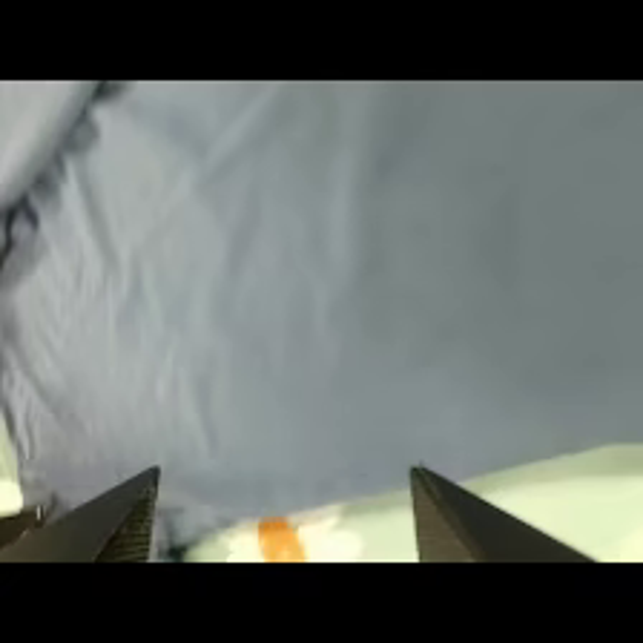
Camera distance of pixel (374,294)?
It's about 26.0 cm away.

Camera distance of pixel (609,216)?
It's about 18.8 cm away.

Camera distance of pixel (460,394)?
It's about 24.0 cm away.

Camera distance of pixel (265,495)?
It's about 34.6 cm away.

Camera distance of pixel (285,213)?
It's about 28.8 cm away.

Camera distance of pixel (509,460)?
It's about 23.1 cm away.

